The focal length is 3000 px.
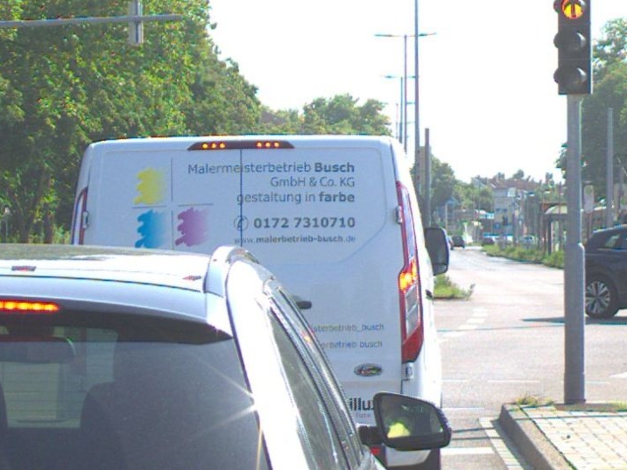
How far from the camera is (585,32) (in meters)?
22.9

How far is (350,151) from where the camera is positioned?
1478 cm

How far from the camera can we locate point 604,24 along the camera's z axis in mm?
22880

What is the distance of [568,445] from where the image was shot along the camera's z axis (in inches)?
751

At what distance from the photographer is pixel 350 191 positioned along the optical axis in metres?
14.8

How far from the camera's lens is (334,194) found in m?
14.7

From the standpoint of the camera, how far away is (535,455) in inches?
770
